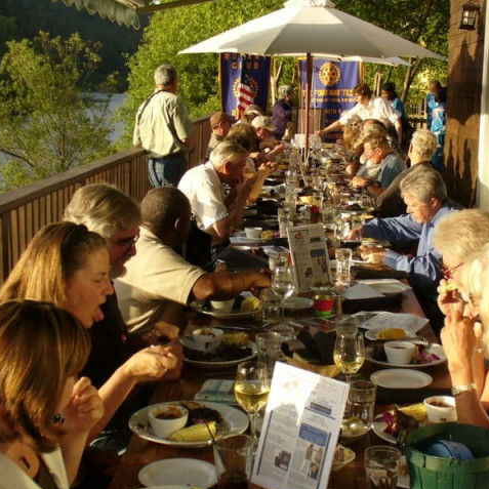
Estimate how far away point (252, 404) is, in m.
2.209
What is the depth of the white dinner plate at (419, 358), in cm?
299.2
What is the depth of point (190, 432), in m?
2.246
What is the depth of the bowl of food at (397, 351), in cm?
292.2
